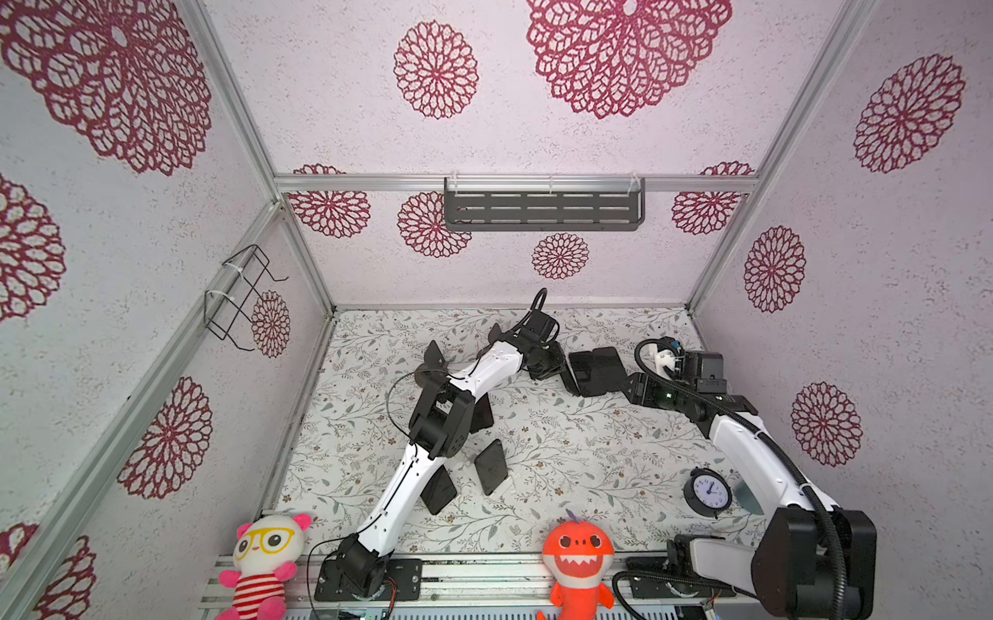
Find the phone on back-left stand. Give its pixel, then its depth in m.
(602, 365), 1.118 m
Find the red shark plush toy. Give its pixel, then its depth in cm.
(578, 557), 70.4 cm
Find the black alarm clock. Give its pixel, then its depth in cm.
(705, 491), 84.0 cm
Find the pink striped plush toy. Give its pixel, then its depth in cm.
(266, 551), 72.2 cm
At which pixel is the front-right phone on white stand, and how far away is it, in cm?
(492, 468), 92.4 cm
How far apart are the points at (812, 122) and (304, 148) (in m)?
1.12
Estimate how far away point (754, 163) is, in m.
0.93
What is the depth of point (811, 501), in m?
0.44
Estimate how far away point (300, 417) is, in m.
1.01
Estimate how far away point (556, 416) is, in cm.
99.6
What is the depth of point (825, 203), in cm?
79.2
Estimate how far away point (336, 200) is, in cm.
99.8
